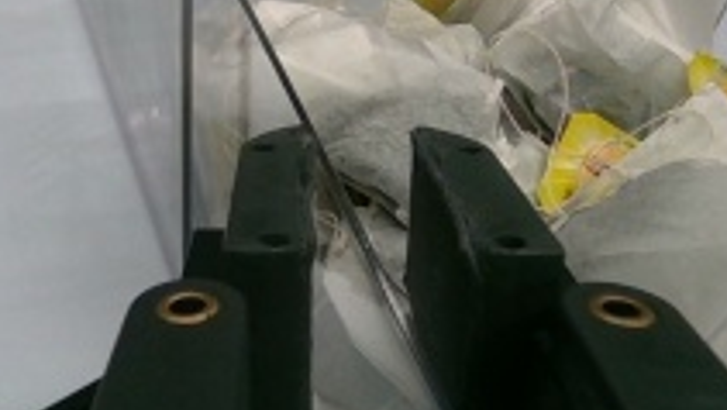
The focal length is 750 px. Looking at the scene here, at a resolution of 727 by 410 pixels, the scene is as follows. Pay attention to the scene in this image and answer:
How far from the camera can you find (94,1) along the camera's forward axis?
10.43 inches

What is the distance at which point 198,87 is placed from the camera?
0.139m

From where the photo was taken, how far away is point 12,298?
198mm

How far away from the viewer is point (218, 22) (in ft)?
0.413

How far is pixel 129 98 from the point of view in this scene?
0.231 m
